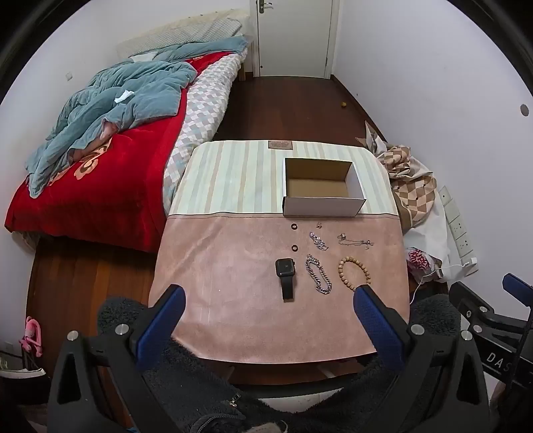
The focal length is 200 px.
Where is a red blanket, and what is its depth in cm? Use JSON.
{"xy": [100, 177], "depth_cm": 48.9}
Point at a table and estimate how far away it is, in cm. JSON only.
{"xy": [213, 173], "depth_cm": 54.2}
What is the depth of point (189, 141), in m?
0.595
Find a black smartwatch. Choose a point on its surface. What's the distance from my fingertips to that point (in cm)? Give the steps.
Where the fingertips would meet: at (267, 279), depth ≈ 13.1 cm
Black smartwatch: at (285, 270), depth ≈ 35.8 cm
Ahead = object depth - fingertip depth = 35.8 - 13.1 = 22.7 cm
Right of the fingertips ≈ 3.1 cm
Down from the fingertips ≈ 4.5 cm
Distance = √(ahead² + right² + down²) = √(22.7² + 3.1² + 4.5²) = 23.3 cm
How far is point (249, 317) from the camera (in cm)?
36.1
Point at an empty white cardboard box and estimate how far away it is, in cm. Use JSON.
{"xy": [353, 202], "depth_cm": 41.8}
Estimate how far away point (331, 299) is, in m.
0.375
